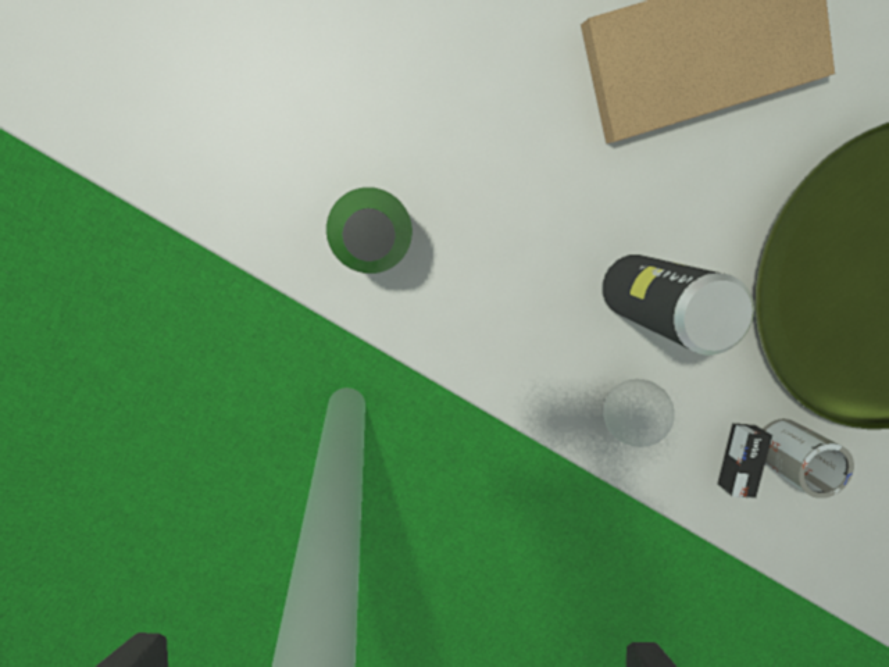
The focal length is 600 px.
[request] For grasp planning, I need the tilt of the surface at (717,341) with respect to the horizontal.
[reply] 0 deg
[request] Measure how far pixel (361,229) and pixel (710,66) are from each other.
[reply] 31 cm
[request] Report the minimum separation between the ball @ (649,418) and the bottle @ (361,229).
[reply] 21 cm
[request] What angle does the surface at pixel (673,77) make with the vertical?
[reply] 90 deg
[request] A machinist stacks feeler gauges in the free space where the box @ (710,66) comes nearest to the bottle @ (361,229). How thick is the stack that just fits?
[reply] 17 cm
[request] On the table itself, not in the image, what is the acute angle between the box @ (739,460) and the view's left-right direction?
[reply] 82 deg
